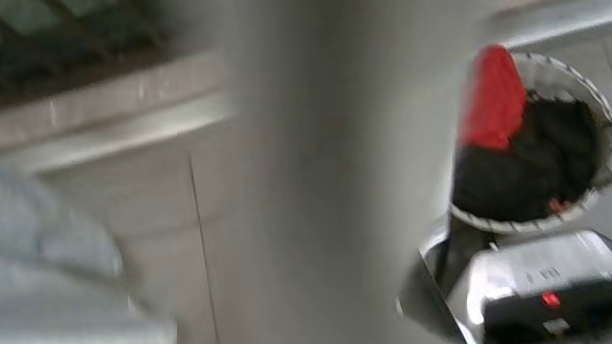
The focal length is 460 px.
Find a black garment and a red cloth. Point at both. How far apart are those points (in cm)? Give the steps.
Black garment: pixel (528, 162), depth ≈ 88.5 cm
Red cloth: pixel (493, 98), depth ≈ 86.9 cm
Difference across the image ≈ 14.0 cm
Depth difference = 88.5 - 86.9 = 1.6 cm
Distance = sqrt(difference across the image^2 + depth difference^2) = sqrt(14.0^2 + 1.6^2) = 14.1 cm
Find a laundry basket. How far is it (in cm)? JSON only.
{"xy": [578, 77], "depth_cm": 87.0}
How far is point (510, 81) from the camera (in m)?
0.866
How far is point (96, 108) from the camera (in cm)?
113.8
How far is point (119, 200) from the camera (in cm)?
137.3
